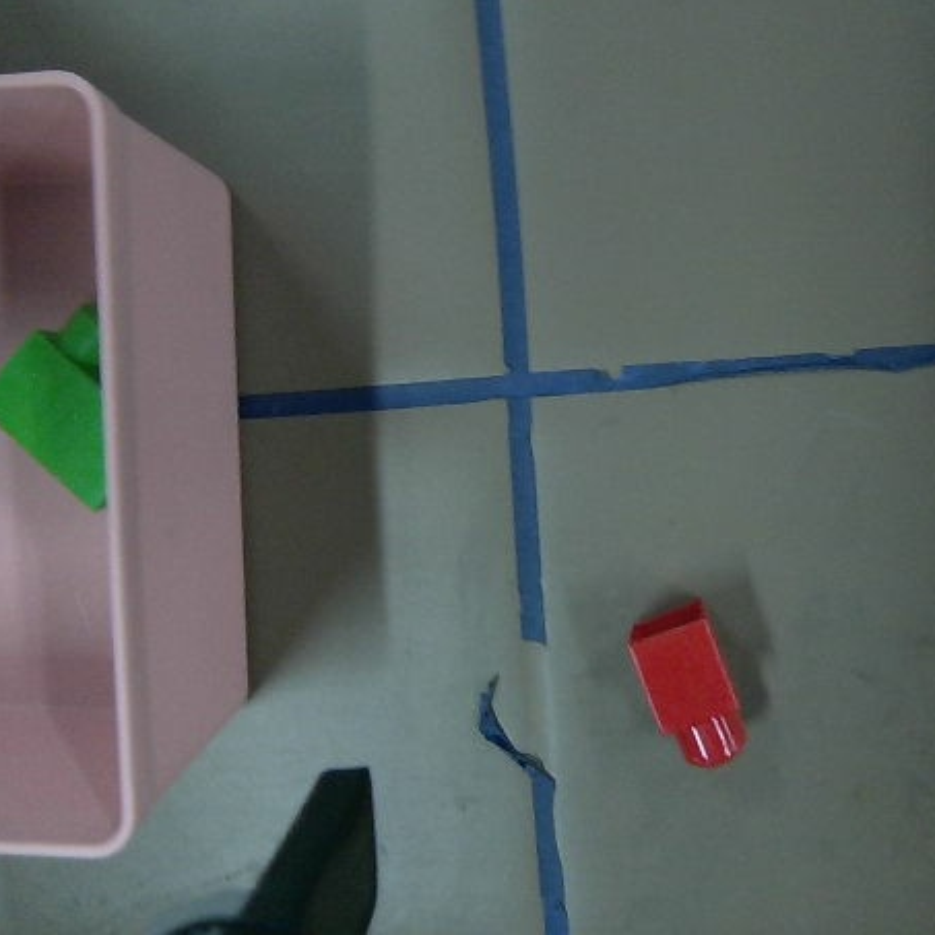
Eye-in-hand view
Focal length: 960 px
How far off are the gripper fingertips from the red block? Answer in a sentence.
From the end effector fingertips to the red block it is 193 mm.
